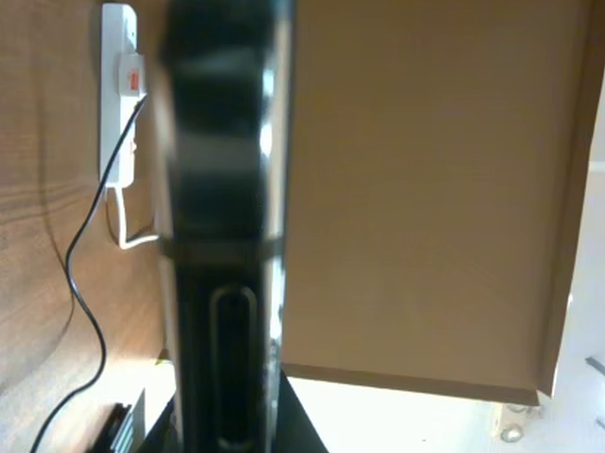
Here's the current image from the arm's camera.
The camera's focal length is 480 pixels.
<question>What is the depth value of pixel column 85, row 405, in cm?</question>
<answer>Roughly 52.6cm.</answer>
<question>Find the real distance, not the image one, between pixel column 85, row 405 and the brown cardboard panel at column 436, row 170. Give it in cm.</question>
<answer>Roughly 72.0cm.</answer>
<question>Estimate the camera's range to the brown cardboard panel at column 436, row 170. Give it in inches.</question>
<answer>Roughly 36.9in.</answer>
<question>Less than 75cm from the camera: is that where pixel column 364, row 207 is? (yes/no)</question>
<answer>No.</answer>
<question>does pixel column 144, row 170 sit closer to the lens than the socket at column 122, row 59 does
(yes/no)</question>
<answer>No.</answer>
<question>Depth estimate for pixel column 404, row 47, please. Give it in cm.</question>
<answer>Roughly 90.3cm.</answer>
